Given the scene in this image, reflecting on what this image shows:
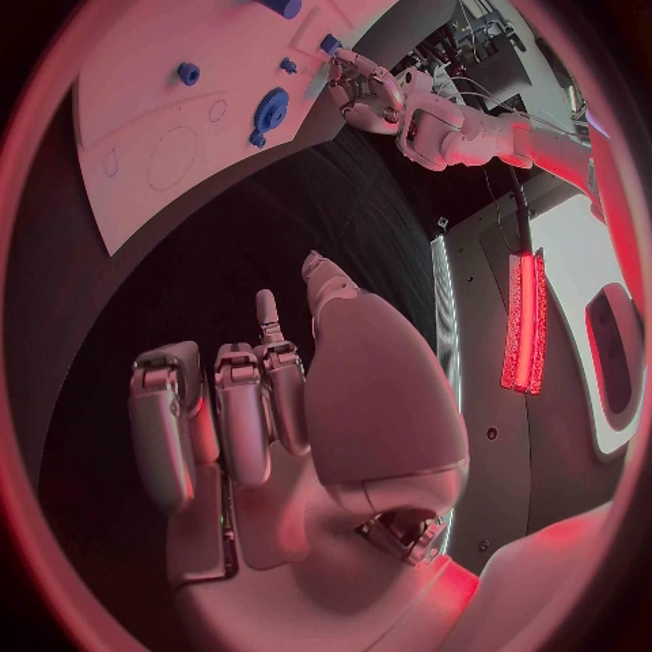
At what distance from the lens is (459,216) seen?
2.399 m

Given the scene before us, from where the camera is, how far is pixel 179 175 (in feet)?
0.497

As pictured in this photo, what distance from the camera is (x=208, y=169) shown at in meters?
0.190

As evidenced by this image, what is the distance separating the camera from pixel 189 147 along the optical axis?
133 millimetres
